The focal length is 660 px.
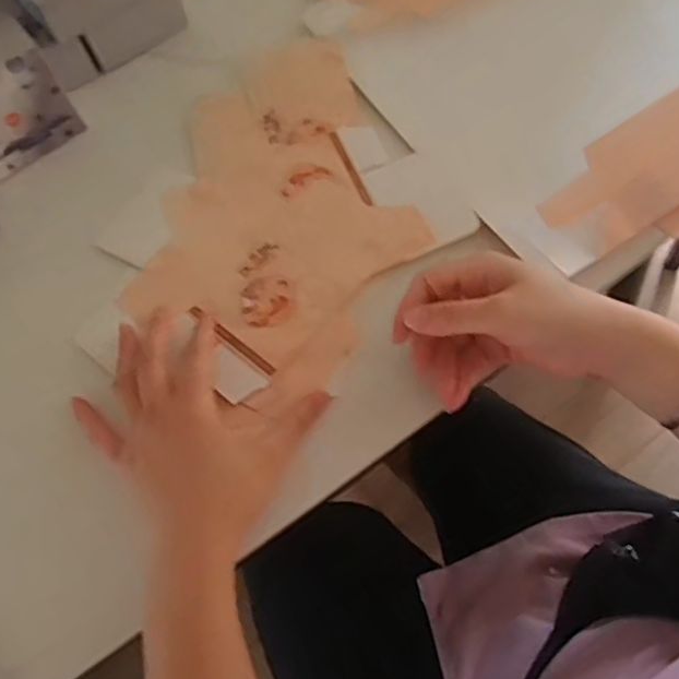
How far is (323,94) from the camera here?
0.538 m

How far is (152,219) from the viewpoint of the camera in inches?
19.98

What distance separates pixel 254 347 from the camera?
0.456 m

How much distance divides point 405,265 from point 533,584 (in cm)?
26.6

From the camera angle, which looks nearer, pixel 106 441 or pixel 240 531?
pixel 240 531

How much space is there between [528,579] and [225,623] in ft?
0.827

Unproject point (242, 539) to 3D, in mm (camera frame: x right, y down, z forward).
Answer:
(-54, 115, 393)

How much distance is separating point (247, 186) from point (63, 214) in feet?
0.458

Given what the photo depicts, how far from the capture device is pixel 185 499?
0.391 m

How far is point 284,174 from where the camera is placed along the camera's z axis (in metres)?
0.509

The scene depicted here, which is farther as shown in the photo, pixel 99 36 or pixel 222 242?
pixel 99 36

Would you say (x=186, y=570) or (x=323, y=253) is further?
(x=323, y=253)

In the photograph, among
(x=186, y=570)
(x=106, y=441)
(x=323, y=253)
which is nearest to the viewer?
(x=186, y=570)

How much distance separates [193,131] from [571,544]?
17.81 inches

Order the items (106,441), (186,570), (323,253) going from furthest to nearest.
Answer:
(323,253) > (106,441) > (186,570)

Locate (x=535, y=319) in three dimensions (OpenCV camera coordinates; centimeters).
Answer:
(11.7, -1.2, 38.4)

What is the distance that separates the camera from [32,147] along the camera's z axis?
0.529 meters

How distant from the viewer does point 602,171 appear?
44.5 cm

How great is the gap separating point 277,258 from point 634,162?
26.6cm

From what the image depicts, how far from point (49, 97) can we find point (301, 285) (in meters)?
0.238

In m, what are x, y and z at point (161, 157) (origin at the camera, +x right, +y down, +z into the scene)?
(-0.139, -0.143, 0.530)

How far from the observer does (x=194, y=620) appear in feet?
1.219

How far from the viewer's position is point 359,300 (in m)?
0.465
